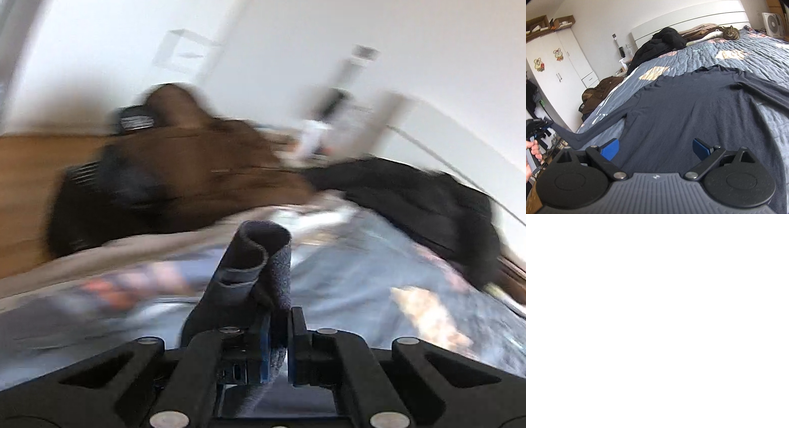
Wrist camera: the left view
1. How far away from the viewer does pixel (54, 136) sit (m)? Number only.
1.54
2. Camera-wise, pixel (207, 75) or pixel (516, 55), which is closer?
pixel (516, 55)
3. What is the range offset of pixel (2, 172) behind pixel (222, 317) (m)? Number only.
1.01
4. How far is pixel (207, 75) away from pixel (516, 55) (m)? Number only.
1.71
5. What is the direct line distance between pixel (222, 317) and pixel (116, 5) (m)? Number only.
1.66
6. What is the true 3D distance from pixel (2, 172) to pixel (450, 48) (m)? Number only.
2.00
7. i need the depth for pixel (450, 48)
In m, please. Number only.
1.54
